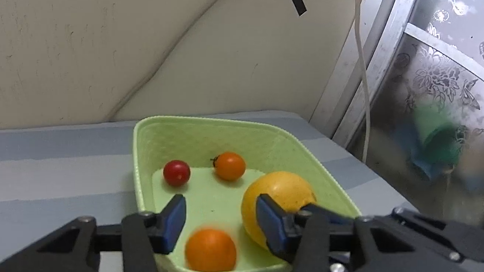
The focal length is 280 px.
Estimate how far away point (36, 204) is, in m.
0.187
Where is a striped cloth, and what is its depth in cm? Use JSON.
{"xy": [26, 178], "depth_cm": 20.5}
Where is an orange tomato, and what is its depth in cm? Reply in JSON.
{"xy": [229, 166], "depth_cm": 27.5}
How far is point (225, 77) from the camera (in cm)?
39.8
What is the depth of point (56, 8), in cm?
22.2
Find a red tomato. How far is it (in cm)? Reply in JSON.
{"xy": [177, 173], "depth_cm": 24.4}
